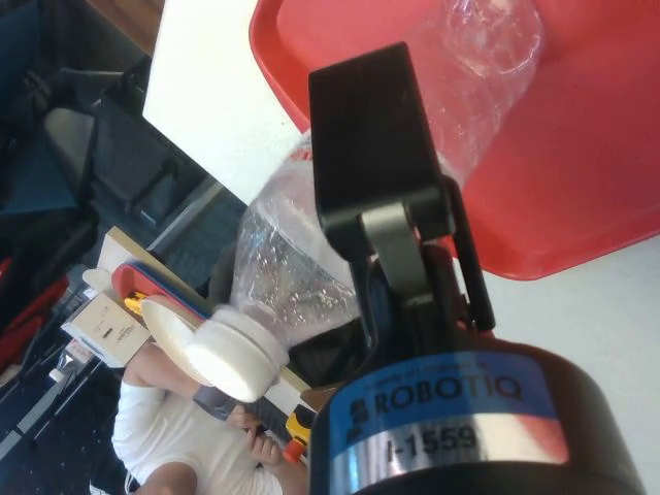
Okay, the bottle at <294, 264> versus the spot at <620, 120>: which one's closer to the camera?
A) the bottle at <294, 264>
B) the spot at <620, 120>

A

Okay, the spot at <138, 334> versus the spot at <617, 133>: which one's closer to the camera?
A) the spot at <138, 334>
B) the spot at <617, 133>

B

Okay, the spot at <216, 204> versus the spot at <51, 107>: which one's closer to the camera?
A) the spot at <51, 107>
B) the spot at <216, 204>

B

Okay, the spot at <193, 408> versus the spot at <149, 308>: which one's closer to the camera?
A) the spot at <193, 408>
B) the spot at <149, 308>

B

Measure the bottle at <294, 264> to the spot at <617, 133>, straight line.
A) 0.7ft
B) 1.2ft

A

